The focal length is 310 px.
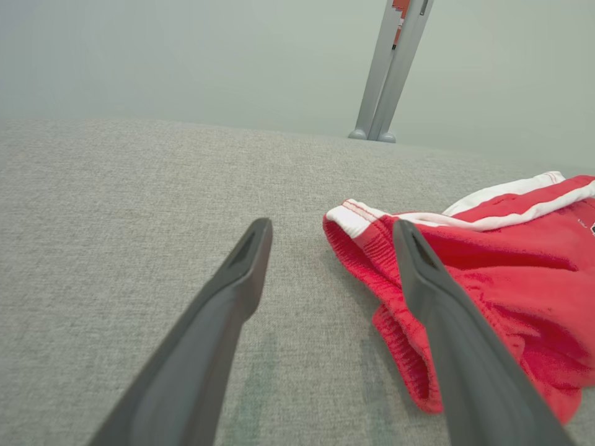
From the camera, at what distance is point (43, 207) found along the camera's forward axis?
0.20 m

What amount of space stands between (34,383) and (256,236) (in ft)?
0.40

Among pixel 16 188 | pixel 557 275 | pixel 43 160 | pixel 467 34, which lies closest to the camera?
pixel 557 275

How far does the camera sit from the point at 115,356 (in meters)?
0.14

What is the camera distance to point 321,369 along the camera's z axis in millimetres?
143

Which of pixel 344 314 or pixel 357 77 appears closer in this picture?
pixel 344 314

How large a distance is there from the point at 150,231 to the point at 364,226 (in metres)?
0.13

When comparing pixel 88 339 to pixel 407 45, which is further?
pixel 407 45

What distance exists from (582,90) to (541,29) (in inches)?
7.82

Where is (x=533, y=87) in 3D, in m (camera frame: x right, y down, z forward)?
(0.498, -0.286, 0.576)

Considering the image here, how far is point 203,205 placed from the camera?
8.46 inches

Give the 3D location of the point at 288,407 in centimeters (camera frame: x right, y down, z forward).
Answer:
(-0.4, 7.9, 13.2)

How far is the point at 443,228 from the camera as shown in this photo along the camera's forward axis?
0.549ft

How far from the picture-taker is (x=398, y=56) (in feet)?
1.76

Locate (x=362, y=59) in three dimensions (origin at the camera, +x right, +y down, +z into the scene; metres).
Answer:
(0.121, -0.305, 0.538)

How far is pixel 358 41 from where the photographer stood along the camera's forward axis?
51.7 centimetres

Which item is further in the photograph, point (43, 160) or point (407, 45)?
point (407, 45)

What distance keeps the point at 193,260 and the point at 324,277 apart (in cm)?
7.7

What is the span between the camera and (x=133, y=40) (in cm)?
51.5

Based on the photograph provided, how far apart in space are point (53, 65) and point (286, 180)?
571mm

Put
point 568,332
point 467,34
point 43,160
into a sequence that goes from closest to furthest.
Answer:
point 568,332 < point 43,160 < point 467,34

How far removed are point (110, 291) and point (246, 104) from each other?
0.51 meters

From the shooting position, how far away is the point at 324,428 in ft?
0.42
